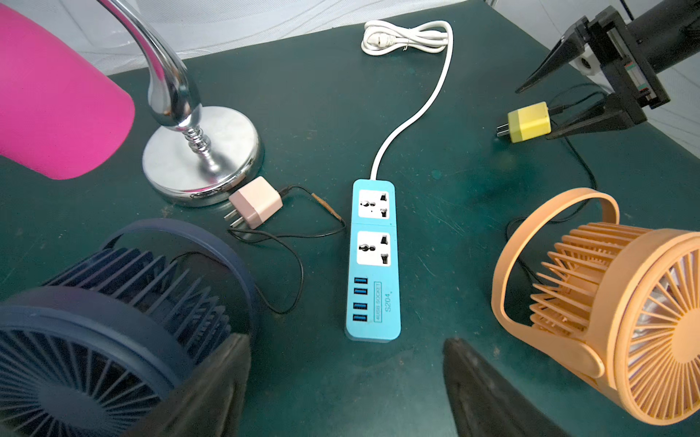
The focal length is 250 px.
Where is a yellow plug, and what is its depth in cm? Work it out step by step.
Position in the image: (528, 121)
Edges: (518, 108), (528, 139)
Size in pixels = sqrt((528 - 518)**2 + (139 - 108)**2) = 33 px
Real size ~ 4.0 cm
Distance = focal length * real size / size in pixels = 250 * 4.0 / 33 = 30.3 cm
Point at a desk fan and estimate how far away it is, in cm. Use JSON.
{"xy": [94, 340], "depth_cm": 12.1}
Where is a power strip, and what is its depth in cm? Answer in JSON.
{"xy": [373, 260], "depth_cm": 23.8}
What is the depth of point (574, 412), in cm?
21.2
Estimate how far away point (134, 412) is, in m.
0.142
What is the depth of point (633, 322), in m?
0.152
